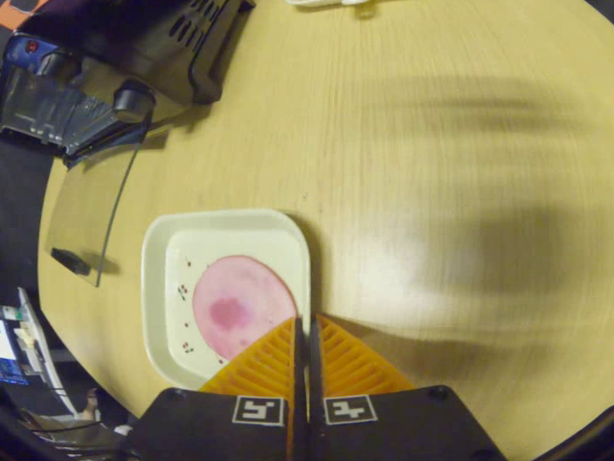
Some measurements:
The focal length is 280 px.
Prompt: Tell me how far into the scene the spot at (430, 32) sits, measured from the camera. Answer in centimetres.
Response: Approx. 14.6 cm

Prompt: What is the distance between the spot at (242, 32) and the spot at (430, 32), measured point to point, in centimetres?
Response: Approx. 20.7 cm

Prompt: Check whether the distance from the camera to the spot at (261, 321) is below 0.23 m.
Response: Yep

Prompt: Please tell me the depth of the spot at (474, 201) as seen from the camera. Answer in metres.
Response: Approx. 0.129 m

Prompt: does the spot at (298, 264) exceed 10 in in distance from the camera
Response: Nope

